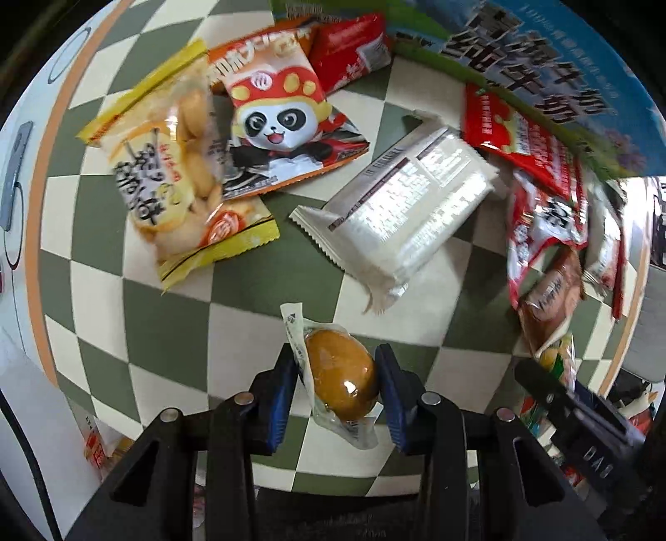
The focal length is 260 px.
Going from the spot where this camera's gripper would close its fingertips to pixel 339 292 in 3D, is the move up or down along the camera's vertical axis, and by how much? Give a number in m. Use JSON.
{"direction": "up", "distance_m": 0.028}

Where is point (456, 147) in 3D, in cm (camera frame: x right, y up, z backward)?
(7.8, 8.6, -13.4)

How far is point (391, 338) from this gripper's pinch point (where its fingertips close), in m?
0.056

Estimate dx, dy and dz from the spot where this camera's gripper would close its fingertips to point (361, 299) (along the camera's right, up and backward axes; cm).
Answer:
(1.7, 2.3, -3.4)

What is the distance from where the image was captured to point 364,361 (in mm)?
105

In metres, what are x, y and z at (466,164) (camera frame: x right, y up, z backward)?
(0.085, 0.076, -0.136)

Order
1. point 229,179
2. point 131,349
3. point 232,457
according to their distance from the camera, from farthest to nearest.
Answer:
point 131,349, point 229,179, point 232,457

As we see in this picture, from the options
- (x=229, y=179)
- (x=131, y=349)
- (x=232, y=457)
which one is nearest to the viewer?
(x=232, y=457)

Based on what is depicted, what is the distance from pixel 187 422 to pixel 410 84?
21.8 cm

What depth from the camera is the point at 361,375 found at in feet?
0.326

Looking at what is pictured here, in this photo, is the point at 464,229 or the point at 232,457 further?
the point at 464,229

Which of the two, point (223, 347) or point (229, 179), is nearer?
point (229, 179)

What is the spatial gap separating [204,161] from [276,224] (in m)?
0.060

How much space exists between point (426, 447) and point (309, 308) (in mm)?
116

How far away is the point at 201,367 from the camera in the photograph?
0.170 m

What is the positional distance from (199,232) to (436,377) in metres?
0.197

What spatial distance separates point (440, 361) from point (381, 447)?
0.101m

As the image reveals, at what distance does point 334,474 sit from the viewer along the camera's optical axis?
201 millimetres

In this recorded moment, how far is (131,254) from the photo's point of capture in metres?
0.150

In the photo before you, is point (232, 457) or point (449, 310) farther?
point (449, 310)

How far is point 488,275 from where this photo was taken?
6.56 inches

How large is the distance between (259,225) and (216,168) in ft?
0.145

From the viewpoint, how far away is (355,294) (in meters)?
0.163

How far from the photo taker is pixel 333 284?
6.37 inches

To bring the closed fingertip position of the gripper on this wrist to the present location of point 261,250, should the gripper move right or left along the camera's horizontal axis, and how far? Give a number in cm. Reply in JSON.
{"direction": "left", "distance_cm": 4.6}

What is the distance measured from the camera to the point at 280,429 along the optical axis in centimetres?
7.4

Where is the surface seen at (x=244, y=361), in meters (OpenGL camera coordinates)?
(-0.065, -0.058, -0.170)
